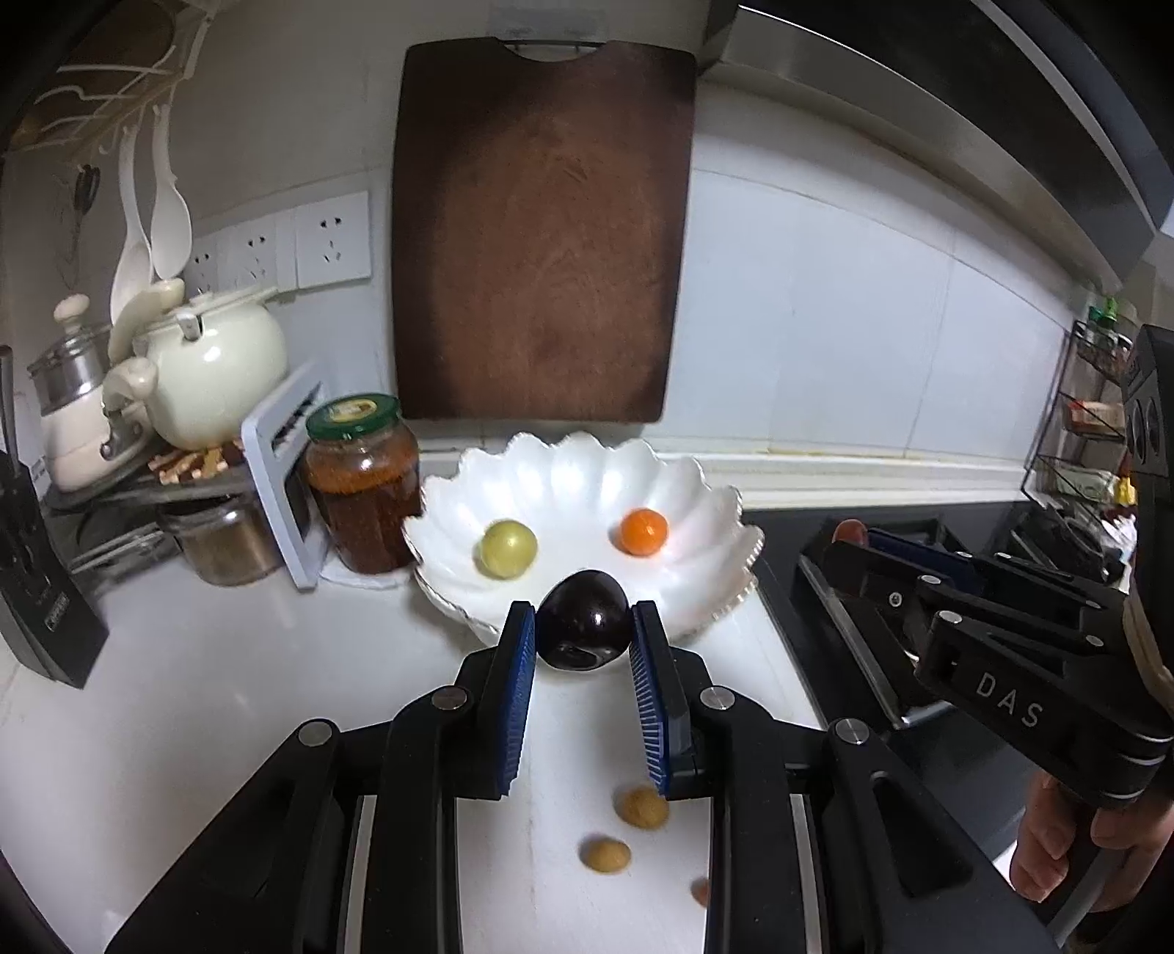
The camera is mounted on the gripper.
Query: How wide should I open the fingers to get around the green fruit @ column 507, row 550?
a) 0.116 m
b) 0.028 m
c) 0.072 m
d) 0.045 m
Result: d
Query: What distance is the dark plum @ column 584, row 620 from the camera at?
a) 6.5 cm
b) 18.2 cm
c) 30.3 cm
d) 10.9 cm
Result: d
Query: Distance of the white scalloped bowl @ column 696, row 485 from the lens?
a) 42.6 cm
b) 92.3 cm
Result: a
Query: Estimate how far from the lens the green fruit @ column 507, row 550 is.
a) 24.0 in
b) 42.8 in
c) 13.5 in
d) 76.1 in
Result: c
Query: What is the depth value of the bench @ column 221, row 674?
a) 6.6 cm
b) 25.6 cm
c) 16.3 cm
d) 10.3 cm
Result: b
